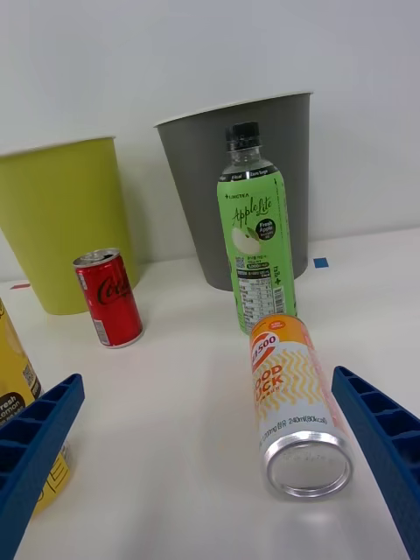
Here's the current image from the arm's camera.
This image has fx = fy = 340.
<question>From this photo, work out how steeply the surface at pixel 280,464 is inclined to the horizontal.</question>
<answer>89 deg</answer>
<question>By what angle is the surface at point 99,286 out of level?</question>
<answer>89 deg</answer>
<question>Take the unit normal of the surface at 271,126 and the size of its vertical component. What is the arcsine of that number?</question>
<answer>12 deg</answer>
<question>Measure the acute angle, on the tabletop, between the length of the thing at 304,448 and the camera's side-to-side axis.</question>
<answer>88 deg</answer>
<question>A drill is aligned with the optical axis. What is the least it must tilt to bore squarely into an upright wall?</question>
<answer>23 deg</answer>
